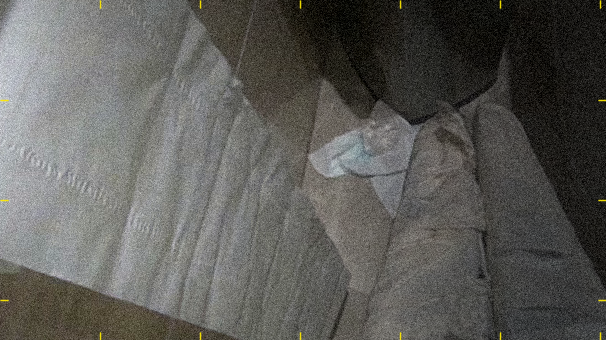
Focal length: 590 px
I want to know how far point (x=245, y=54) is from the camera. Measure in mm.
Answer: That's 573 mm.
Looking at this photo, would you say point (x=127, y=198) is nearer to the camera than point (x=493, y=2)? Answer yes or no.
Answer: yes
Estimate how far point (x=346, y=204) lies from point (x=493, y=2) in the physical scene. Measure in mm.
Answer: 327 mm or so.
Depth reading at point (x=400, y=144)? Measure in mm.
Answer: Roughly 789 mm from the viewpoint.
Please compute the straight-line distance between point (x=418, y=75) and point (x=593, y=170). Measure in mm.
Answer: About 255 mm.
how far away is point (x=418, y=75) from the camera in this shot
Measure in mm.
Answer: It's roughly 703 mm from the lens.
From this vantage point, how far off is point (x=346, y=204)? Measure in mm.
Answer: That's 791 mm.
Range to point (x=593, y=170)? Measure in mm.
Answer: 699 mm or so.
